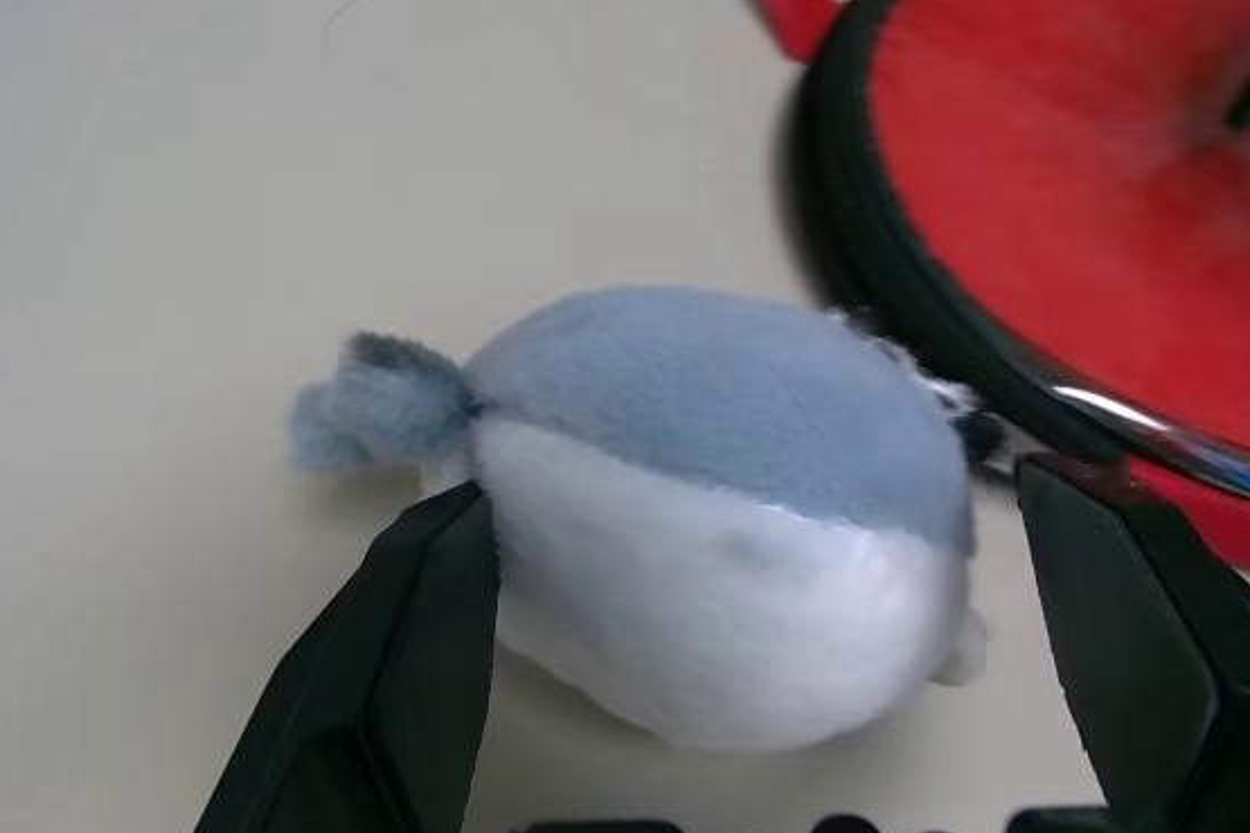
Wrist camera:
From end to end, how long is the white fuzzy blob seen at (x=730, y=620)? 5.9 cm
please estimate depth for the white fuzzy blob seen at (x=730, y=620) 10.8 cm
